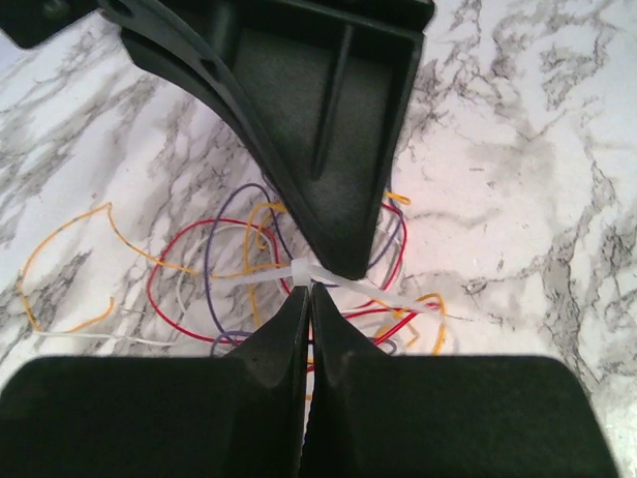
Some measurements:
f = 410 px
(1) What's the distance from my viewpoint to the point at (296,131)? Report lengths in inches.
Solution: 5.2 inches.
(2) Work out how far the point at (583,366) is from the camera's viewpoint. Report lengths in inches.
Solution: 7.5 inches.
(3) how far away is the point at (633,303) from the camera in this shot
Report lengths in inches.
Solution: 7.9 inches.
(4) Report the depth value at the point at (316,110). Report lengths in inches.
Solution: 5.2 inches.
(5) Tell me the distance from the camera to the point at (491,18). Report lengths in inches.
Solution: 13.5 inches.
(6) Compare the depth of the point at (114,39) and the point at (113,102). Which is farther?
Solution: The point at (114,39).
